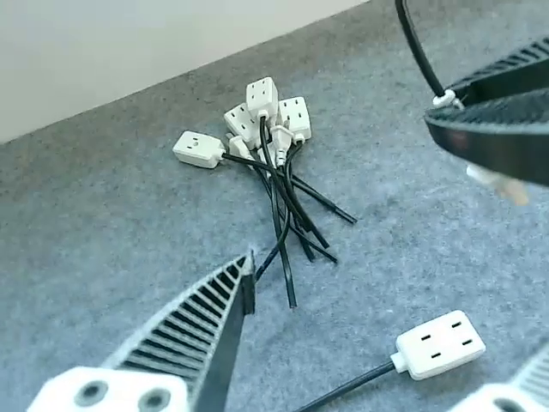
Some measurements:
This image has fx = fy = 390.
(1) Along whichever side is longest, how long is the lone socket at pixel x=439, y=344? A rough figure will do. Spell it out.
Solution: six centimetres
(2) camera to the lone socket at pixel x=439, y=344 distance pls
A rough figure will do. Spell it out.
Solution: twenty-five centimetres
